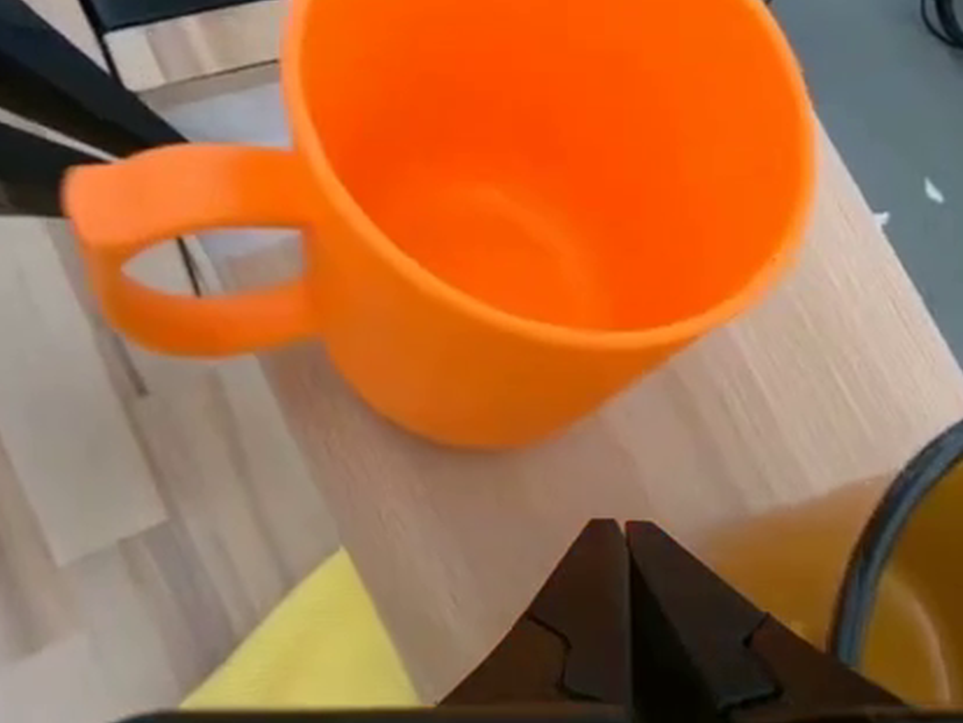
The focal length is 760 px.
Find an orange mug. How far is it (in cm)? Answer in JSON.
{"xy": [547, 210], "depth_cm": 19.3}
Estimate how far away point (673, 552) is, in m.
0.09
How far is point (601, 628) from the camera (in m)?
0.07
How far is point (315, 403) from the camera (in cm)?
18.4
